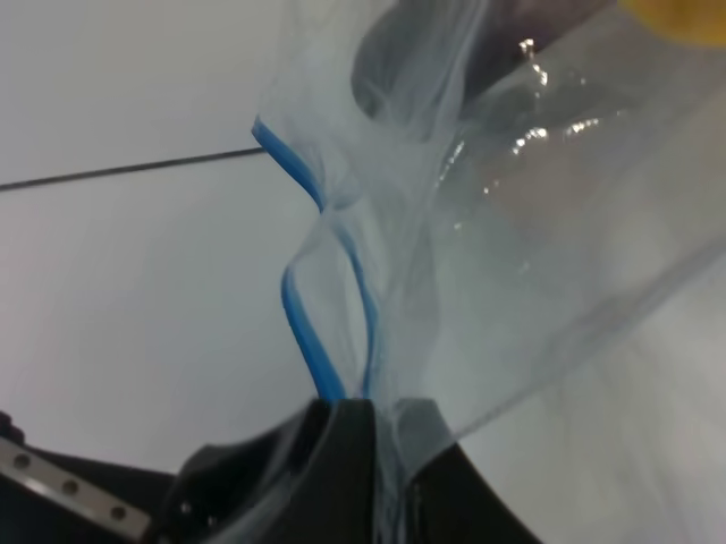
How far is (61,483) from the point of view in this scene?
0.092 metres

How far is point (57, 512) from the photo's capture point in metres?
0.088

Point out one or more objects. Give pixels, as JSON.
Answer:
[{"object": "blue zipper strip", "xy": [305, 329]}]

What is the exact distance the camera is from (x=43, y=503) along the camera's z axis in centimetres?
8.6
